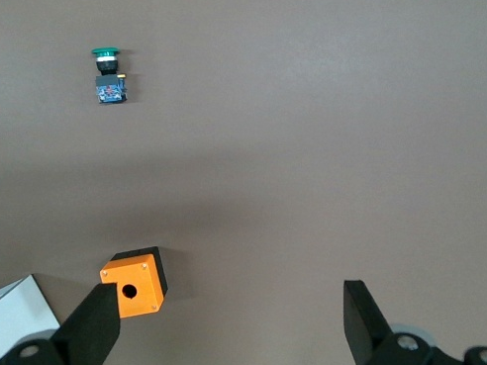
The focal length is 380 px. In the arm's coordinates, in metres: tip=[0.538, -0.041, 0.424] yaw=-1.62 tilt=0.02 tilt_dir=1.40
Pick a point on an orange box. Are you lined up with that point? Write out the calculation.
Orange box: pixel (137, 270)
Where the gripper would land: (253, 155)
Offset right in the picture ~ -0.170 m
Offset up in the picture ~ -0.159 m
Picture right, in the arm's axes = (cos(yaw), sin(yaw)) = (cos(-1.62), sin(-1.62)) = (-0.049, -0.999)
Picture up, in the arm's axes = (-sin(yaw), cos(yaw)) = (0.999, -0.049)
Move = offset right * picture right + offset up * picture up = -0.170 * (-0.049, -0.999) + (-0.159) * (0.999, -0.049) = (-0.151, 0.178) m
Target = tip + move = (0.538, -0.041) + (-0.151, 0.178) = (0.387, 0.137) m
Distance to move = sqrt((-0.151)**2 + 0.178**2) = 0.233 m
Lined up (within 0.02 m)? 0.233 >= 0.02, so no
